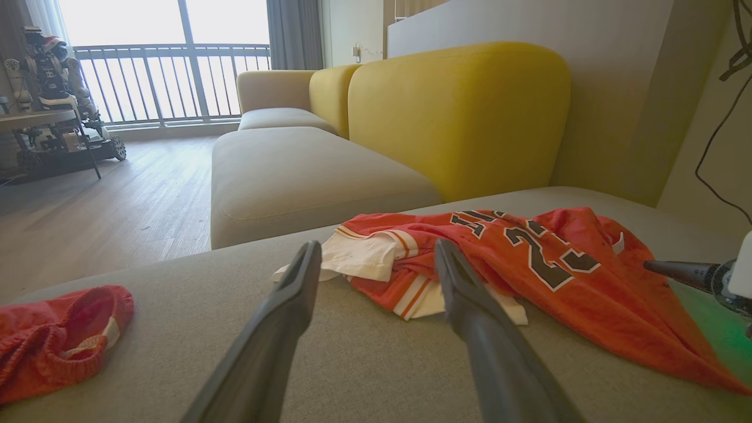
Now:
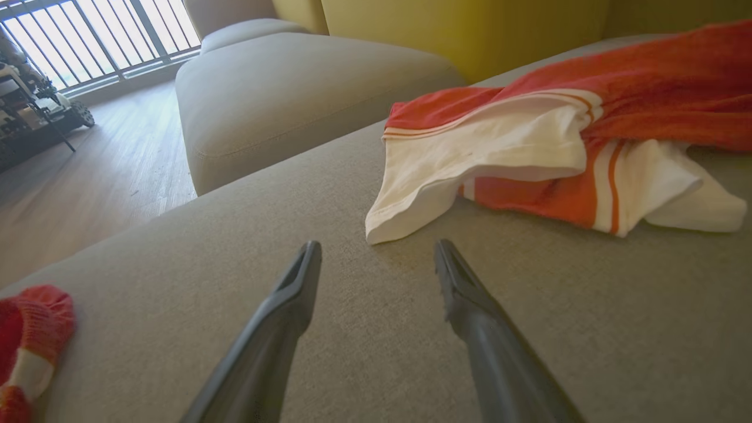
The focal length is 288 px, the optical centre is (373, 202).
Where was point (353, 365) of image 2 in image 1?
[300, 357]
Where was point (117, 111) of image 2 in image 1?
[149, 152]
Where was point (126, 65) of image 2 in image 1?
[169, 116]
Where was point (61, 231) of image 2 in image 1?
[67, 248]
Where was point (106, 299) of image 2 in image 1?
[155, 302]
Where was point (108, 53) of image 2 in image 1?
[158, 104]
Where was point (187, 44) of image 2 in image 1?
[228, 111]
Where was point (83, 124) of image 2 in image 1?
[115, 157]
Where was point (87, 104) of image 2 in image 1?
[124, 140]
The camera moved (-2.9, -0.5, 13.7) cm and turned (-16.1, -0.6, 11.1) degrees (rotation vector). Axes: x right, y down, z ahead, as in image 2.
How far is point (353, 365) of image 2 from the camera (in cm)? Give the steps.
Match in image 1: (300, 357)
Lens distortion: small
With the camera's turn undone = (300, 357) rotated by (16.1, 0.6, -11.1) degrees = (331, 274)
Shift in y = 274 − 365 = -91 px
Pixels from centre = 274 − 202 = 72 px
Depth = (focal length × move down − pixels from centre × move ahead) ÷ shift = (288 × (-0.5) − 72 × 13.7) ÷ (-91) = (-144 − 986.4) ÷ (-91) = -1130.4 ÷ (-91) = 12.4 cm
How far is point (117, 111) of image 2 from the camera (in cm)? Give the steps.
Match in image 1: (149, 152)
Lens distortion: too large to triangulate
Depth by eye ≈ 214.6 cm
